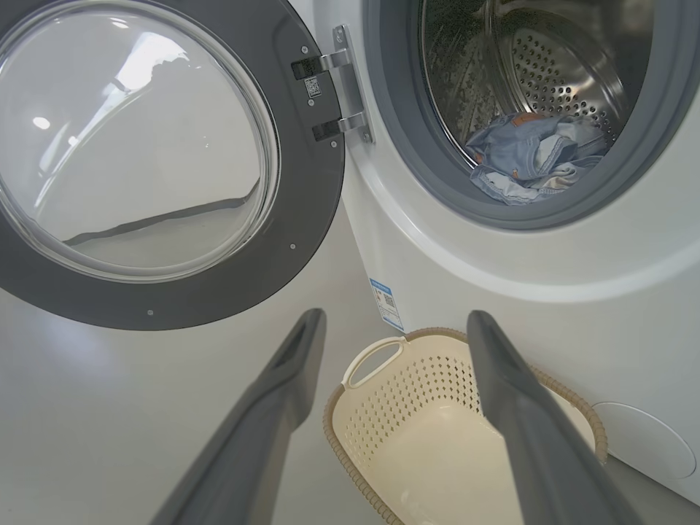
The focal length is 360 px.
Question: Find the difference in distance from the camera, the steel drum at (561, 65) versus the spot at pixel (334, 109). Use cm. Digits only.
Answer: 11.8

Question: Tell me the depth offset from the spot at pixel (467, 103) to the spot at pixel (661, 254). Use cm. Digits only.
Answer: -40.7

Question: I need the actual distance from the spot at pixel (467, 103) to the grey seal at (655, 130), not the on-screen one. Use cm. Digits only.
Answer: 47.6

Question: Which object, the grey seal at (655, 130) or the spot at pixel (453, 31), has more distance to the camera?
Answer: spot at pixel (453, 31)

